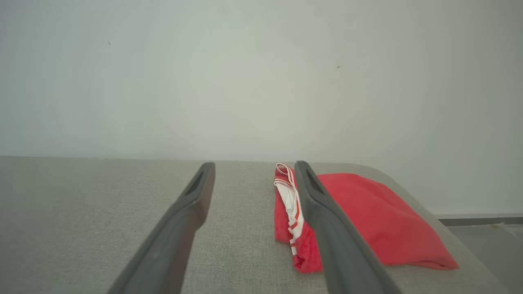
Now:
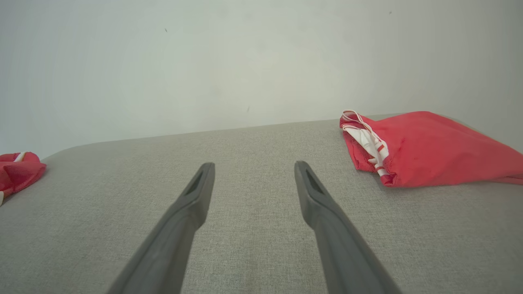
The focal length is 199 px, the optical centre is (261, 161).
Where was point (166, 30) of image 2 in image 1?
[107, 43]
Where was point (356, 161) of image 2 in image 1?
[277, 227]
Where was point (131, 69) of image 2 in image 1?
[63, 77]
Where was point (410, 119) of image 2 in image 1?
[338, 183]
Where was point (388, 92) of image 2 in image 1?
[333, 139]
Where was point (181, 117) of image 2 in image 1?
[117, 136]
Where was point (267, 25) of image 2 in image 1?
[219, 57]
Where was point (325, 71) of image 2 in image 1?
[275, 111]
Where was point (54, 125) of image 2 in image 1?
out of view
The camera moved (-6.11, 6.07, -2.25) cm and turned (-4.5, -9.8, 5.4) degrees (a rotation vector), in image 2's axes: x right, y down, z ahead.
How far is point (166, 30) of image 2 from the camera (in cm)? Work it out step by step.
Same point in image 1: (107, 43)
Lens distortion: too large to triangulate
Depth ≈ 53.0 cm
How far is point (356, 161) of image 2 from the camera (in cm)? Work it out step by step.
Same point in image 1: (277, 227)
Lens distortion: small
With the camera's turn undone = (277, 227) rotated by (4.5, 9.8, -5.4) degrees = (317, 208)
Disparity in y = 208 - 161 = 47 px
Pixels from centre = 208 - 161 = 47 px
Depth = (focal length * move down - pixels from centre * move ahead) / disparity = (199 * 6.07 - 47 * (-2.25)) / 47 = (1207.93 - (-105.75)) / 47 = 1313.68 / 47 = 28.0 cm
